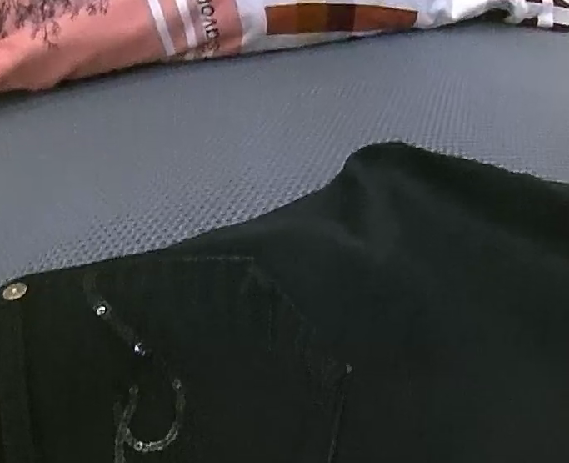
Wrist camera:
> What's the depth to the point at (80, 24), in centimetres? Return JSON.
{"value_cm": 42.4}
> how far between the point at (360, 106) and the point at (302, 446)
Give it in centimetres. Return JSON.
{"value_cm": 28.8}
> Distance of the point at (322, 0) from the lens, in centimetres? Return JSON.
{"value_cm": 45.7}
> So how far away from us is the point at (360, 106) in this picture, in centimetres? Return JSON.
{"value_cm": 38.8}
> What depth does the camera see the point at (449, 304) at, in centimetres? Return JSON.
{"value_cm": 20.6}
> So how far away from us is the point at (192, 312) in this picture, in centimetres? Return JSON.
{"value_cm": 18.8}
